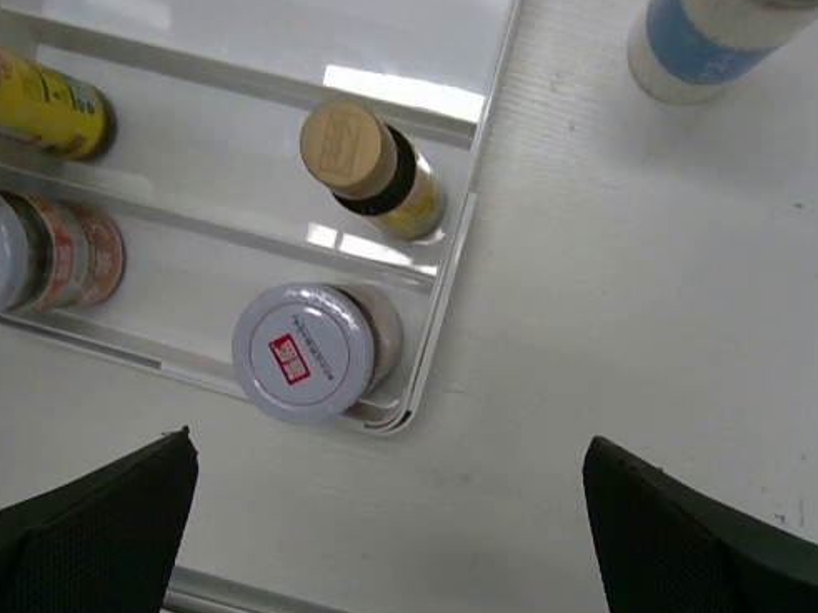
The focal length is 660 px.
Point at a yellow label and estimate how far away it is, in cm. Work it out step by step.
Pixel: (39, 107)
Opposite edges: (19, 140), (44, 68)
Apparent size = √((44 - 19)² + (140 - 68)²) = 76 px
True size ≈ 3.7 cm
Distance = focal length · true size / apparent size = 660 · 3.7 / 76 = 32.1 cm
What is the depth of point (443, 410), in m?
0.384
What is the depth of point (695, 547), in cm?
9.0
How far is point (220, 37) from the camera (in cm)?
35.7
